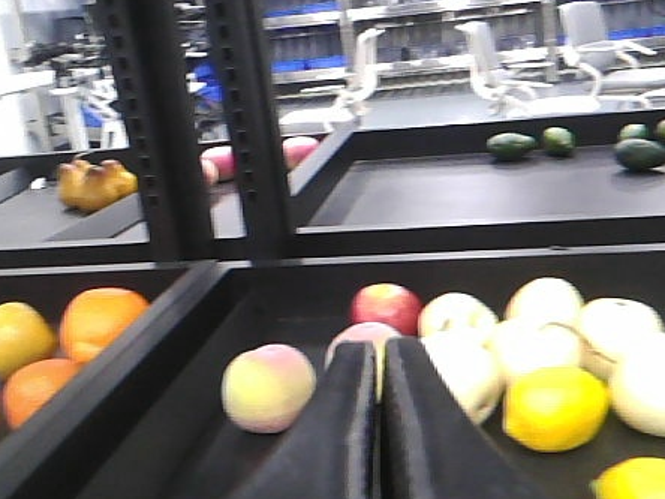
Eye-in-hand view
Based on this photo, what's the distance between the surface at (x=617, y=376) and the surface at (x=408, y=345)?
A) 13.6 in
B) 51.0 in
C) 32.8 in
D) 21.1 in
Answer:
D
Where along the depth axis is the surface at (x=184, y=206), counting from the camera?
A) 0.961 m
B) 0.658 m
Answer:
A
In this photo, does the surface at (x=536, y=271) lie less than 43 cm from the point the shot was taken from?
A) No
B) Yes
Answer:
A
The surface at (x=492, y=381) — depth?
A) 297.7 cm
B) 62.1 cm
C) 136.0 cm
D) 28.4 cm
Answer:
B
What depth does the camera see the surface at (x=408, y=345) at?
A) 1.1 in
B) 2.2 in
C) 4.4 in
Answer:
C
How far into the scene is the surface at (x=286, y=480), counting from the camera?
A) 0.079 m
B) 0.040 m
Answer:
A
